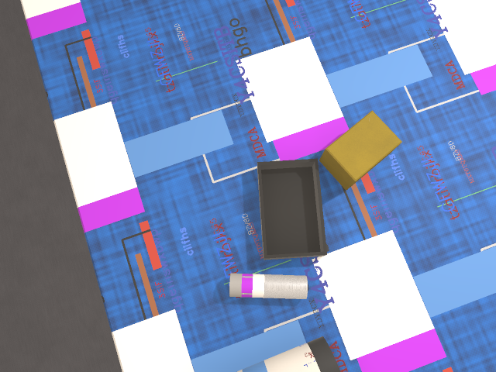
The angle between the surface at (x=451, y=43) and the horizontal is 0°.
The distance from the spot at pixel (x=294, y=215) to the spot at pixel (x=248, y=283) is 8 cm.
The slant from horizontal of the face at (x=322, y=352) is 42°.
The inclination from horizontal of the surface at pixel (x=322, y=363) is 21°.
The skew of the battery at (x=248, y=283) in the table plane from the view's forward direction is 87°.
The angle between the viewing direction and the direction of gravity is 13°.
